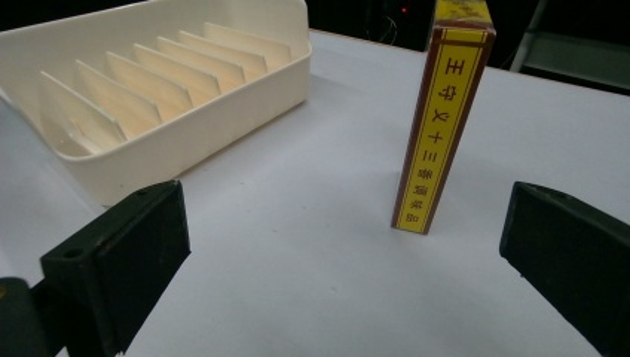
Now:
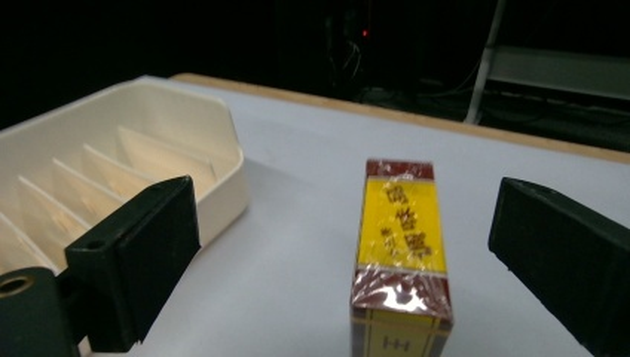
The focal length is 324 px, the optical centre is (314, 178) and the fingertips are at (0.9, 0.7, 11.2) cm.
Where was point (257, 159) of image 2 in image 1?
[313, 71]
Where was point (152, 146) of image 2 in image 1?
[231, 34]
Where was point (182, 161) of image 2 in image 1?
[259, 45]
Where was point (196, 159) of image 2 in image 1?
[275, 42]
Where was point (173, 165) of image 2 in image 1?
[249, 49]
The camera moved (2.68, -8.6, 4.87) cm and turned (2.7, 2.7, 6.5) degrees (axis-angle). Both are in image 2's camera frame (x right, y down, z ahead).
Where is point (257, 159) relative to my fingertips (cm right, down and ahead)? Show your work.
In image 1: (313, 71)
Lens distortion: small
Corrected for the turn = (313, 71) rotated by (-2.7, -2.7, -6.5) degrees = (287, 89)
Parallax in y = 89 - 159 = -70 px
Pixels from centre = 89 - 178 = -89 px
Depth = (focal length * move down - pixels from centre * move ahead) / parallax = (324 * (-8.6) - (-89) * 4.87) / (-70) = (-2786.4 - (-433.43)) / (-70) = -2352.97 / (-70) = 33.6 cm
Right of the camera = (x - centre x) * depth / focal length = (257 - 314) * 33.6 / 324 = -5.9 cm
Down from the camera = (y - centre y) * depth / focal length = (159 - 178) * 33.6 / 324 = -2.0 cm
Offset = (right, down, depth) - fingertips = (-5.9, -2.0, 33.6) - (0.9, 0.7, 11.2) = (-6.8, -2.7, 22.4) cm
Between the fingers? no
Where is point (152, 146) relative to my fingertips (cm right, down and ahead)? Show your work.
In image 1: (231, 34)
Lens distortion: small
Corrected for the turn = (231, 34) rotated by (-2.7, -2.7, -6.5) degrees = (201, 61)
Parallax in y = 61 - 146 = -85 px
Pixels from centre = 61 - 178 = -117 px
Depth = (focal length * move down - pixels from centre * move ahead) / parallax = (324 * (-8.6) - (-117) * 4.87) / (-85) = (-2786.4 - (-569.79)) / (-85) = -2216.61 / (-85) = 26.1 cm
Right of the camera = (x - centre x) * depth / focal length = (152 - 314) * 26.1 / 324 = -13.0 cm
Down from the camera = (y - centre y) * depth / focal length = (146 - 178) * 26.1 / 324 = -2.6 cm
Offset = (right, down, depth) - fingertips = (-13.0, -2.6, 26.1) - (0.9, 0.7, 11.2) = (-13.9, -3.3, 14.9) cm
Between the fingers? no
